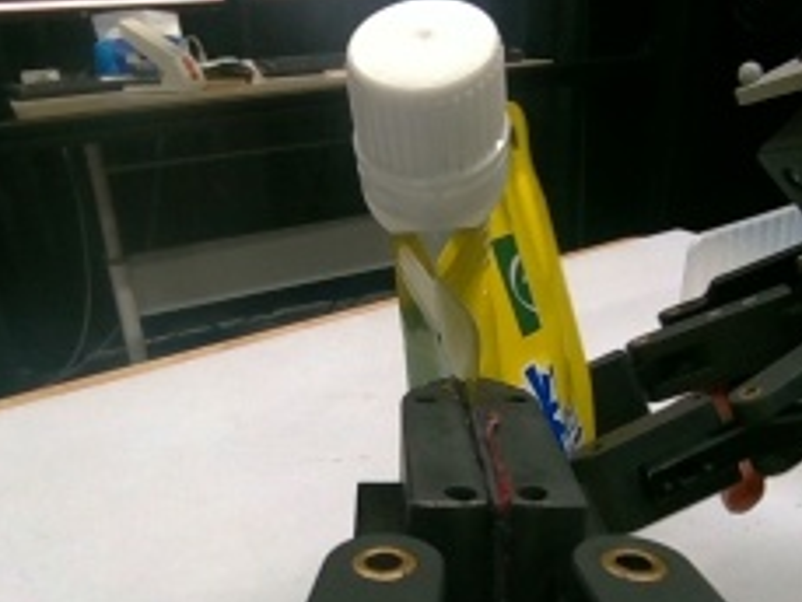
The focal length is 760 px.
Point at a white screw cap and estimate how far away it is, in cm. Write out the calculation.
Location: (429, 78)
Opposite edges: (354, 120), (504, 108)
Apparent size = √((504 − 354)² + (120 − 108)²) = 150 px
True size ≈ 1.8 cm
Depth = focal length × true size ÷ apparent size = 760 × 1.8 ÷ 150 = 9.1 cm
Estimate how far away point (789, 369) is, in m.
0.175
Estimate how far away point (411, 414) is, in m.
0.102
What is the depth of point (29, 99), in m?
1.257
